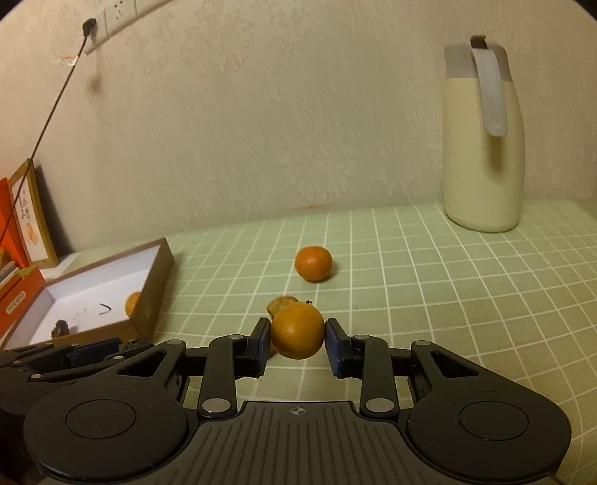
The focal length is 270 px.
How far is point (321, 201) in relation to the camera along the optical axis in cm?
50.2

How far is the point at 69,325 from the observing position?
332mm

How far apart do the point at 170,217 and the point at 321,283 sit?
411mm

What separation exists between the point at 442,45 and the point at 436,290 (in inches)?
15.54

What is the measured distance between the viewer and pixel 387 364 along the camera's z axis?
0.077 m

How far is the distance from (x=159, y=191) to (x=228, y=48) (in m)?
0.326

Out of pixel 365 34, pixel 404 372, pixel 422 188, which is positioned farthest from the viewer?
pixel 422 188

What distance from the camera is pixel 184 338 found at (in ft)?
0.925

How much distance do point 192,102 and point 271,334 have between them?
0.473m

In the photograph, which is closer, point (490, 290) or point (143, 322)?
point (490, 290)

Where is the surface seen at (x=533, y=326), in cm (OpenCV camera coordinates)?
(22.4, 6.6, 18.9)

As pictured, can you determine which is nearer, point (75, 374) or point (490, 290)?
point (75, 374)

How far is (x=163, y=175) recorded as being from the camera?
1.691 ft

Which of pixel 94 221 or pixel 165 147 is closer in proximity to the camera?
pixel 165 147

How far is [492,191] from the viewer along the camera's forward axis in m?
0.297

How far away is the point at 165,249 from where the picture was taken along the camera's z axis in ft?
1.377

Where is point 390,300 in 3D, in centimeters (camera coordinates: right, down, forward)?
(9.4, 4.4, 27.4)

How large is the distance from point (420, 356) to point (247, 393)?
176mm

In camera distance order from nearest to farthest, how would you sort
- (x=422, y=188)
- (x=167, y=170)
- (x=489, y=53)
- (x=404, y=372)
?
(x=404, y=372)
(x=489, y=53)
(x=422, y=188)
(x=167, y=170)

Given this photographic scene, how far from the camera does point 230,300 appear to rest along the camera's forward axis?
1.075 ft

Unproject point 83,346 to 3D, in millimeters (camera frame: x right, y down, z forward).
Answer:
(-168, 70, 163)

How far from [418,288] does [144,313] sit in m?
0.311

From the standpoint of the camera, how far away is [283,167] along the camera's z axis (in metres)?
0.479
